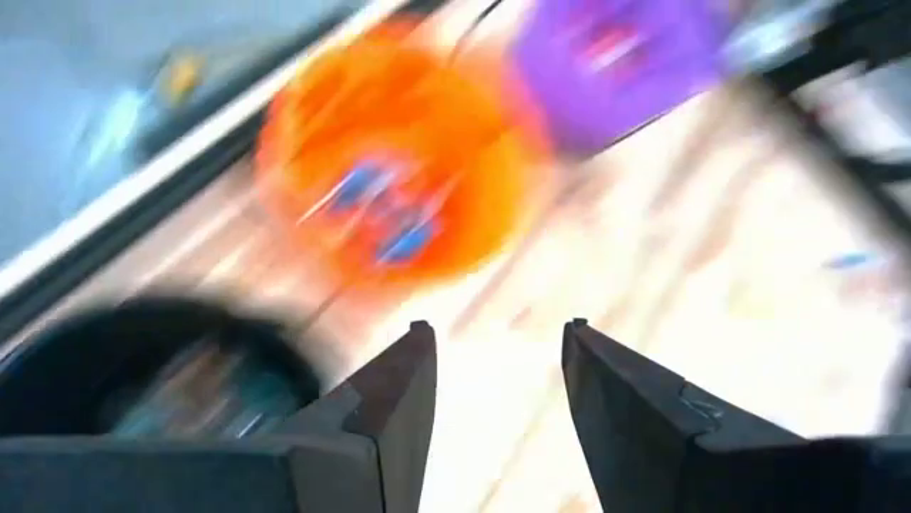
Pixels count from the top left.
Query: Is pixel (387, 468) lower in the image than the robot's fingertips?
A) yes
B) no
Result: A
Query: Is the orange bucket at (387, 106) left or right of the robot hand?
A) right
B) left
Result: B
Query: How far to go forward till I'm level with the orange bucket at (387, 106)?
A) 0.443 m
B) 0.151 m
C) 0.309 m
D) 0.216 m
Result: C
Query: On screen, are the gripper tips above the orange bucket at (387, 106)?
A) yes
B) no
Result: B
